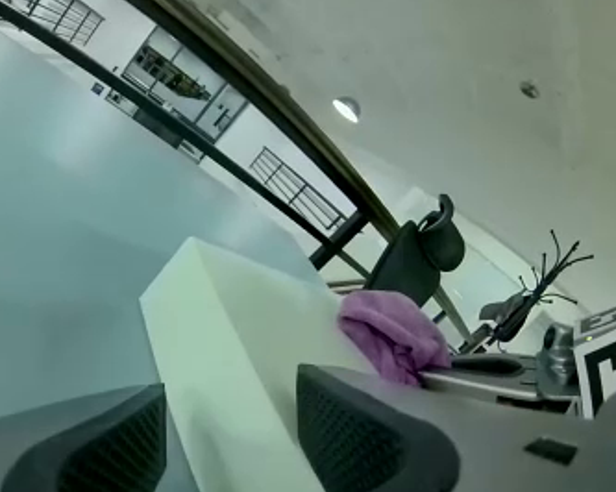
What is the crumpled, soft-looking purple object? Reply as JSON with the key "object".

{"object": "cloth"}

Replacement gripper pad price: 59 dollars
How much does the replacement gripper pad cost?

The replacement gripper pad costs 59 dollars.

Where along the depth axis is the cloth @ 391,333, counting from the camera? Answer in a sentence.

Its depth is about 22 cm.

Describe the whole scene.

Two dark, textured gripper jaws reach in from the bottom of a tilted view, with a pale rectangular block between them. A crumpled piece of fabric lies just beyond the block, near a black office chair. Behind are white walls, railings, windows and a ceiling with a round lamp that is lit.

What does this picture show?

It is a tilted view from a gripper, with a pale block between its dark jaws and an indoor room in the background.

